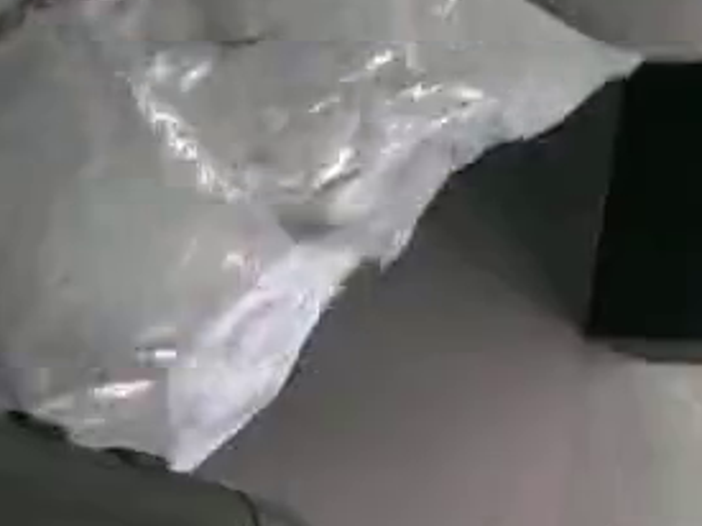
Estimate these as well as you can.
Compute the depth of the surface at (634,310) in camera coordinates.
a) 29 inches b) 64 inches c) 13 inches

c)

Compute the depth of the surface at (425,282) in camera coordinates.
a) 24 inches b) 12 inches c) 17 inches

b)

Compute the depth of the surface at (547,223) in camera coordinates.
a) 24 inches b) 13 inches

b)

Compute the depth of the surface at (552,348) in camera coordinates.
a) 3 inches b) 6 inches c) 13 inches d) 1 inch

c)

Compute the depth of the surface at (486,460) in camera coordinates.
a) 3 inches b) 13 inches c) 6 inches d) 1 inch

b)

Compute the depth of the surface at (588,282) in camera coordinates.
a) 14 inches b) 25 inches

a)

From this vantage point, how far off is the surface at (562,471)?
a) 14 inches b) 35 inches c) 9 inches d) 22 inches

a)

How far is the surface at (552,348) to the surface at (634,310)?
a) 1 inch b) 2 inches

a)

